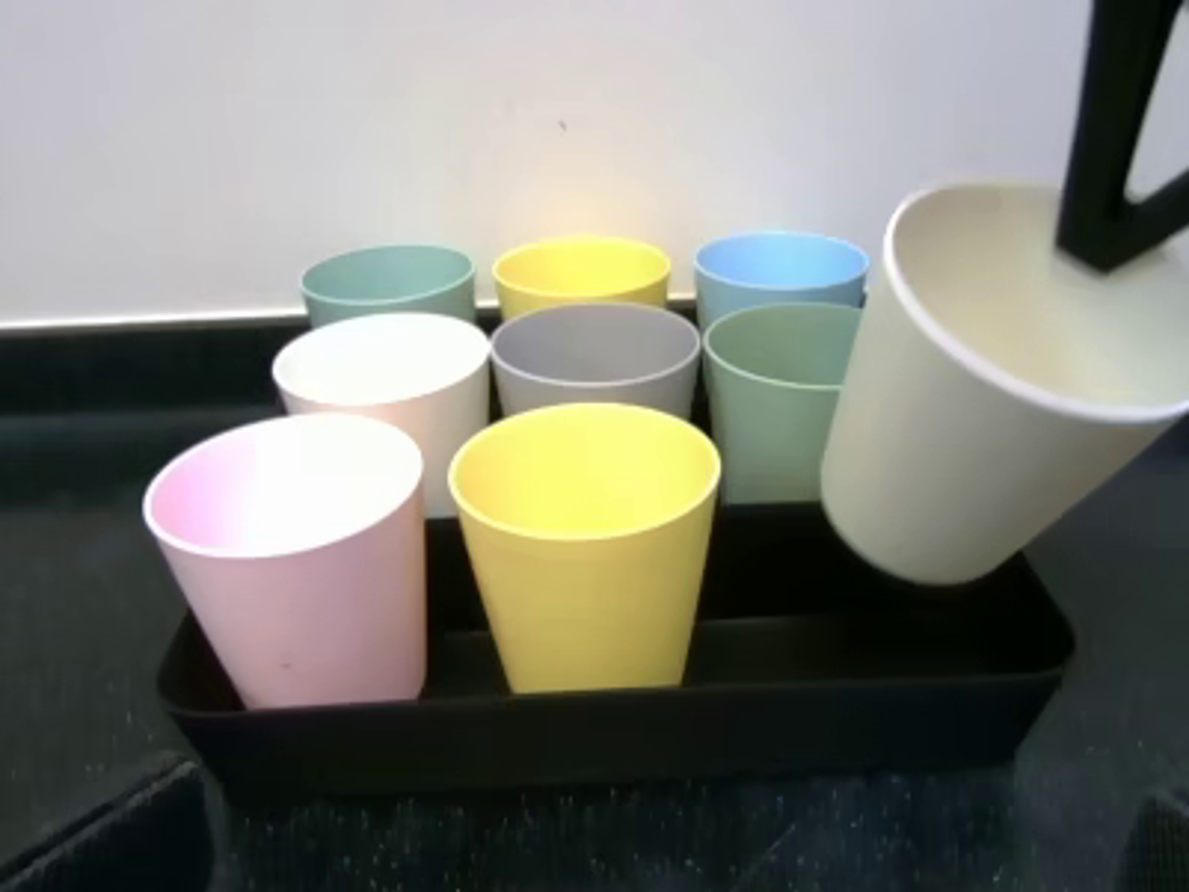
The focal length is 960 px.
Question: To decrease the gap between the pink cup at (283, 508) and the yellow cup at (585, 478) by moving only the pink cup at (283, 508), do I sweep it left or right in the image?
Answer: Right.

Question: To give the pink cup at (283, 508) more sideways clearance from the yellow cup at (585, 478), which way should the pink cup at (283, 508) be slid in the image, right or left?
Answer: Left.

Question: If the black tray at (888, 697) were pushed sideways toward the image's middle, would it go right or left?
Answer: Left.

